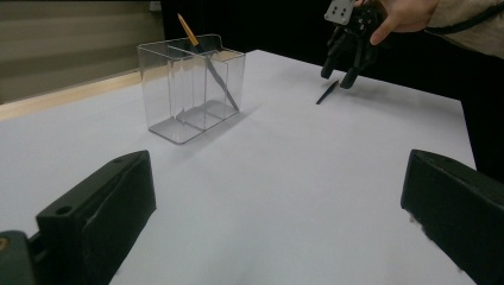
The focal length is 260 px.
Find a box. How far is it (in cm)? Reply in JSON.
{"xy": [191, 80], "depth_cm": 27.4}
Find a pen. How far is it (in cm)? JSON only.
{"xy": [193, 38], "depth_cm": 32.3}
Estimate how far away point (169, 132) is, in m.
0.302
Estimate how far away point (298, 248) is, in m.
0.201
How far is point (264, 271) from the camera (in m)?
0.183
